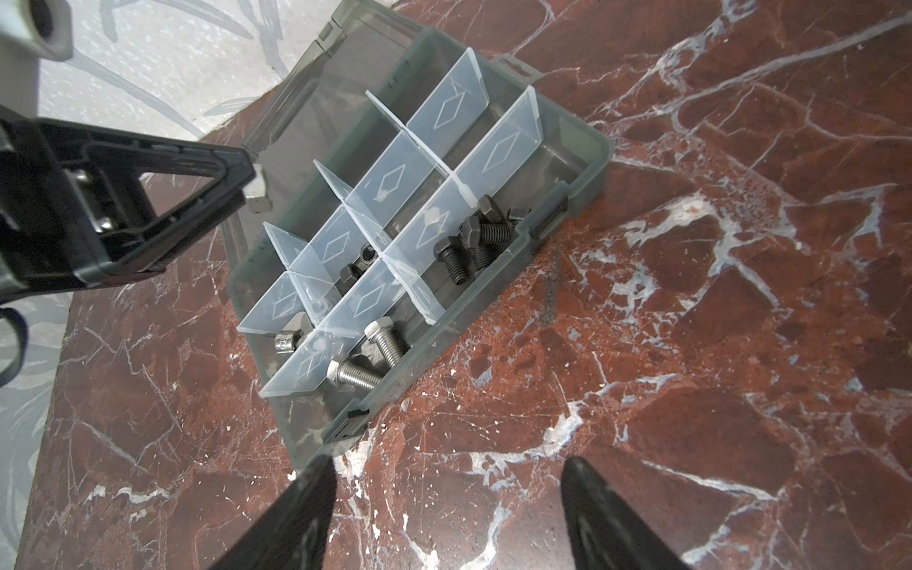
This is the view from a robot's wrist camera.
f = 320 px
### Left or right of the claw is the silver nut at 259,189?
Left, no doubt.

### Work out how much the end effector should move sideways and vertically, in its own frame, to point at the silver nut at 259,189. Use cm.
You'd move 10.6 centimetres to the left and 5.1 centimetres up.

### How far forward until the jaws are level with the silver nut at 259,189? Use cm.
I'd say 13.2 centimetres.

